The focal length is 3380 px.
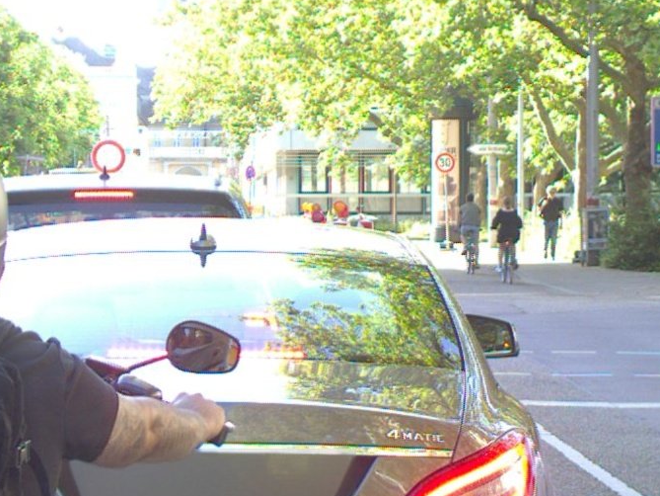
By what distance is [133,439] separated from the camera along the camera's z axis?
5267 millimetres

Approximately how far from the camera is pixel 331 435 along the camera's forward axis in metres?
8.07

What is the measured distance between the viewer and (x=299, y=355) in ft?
28.2

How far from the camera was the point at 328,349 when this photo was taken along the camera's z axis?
29.2 feet

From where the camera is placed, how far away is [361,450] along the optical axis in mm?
8134

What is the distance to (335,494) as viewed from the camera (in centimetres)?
815

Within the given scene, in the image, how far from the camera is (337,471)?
8102mm
